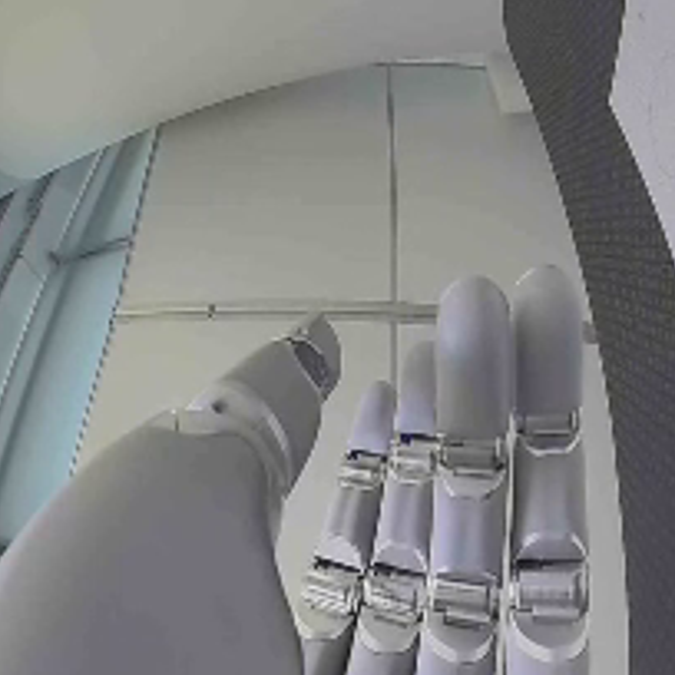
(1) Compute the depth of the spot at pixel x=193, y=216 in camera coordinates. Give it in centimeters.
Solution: roughly 163 centimeters
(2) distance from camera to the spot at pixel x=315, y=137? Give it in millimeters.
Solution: roughly 1682 millimeters
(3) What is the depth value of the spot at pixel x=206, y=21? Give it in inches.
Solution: roughly 45 inches
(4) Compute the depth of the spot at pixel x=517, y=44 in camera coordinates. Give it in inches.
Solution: roughly 20 inches
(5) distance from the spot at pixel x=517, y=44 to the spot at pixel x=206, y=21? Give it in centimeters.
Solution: roughly 95 centimeters
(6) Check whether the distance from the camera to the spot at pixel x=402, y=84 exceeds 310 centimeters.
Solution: no
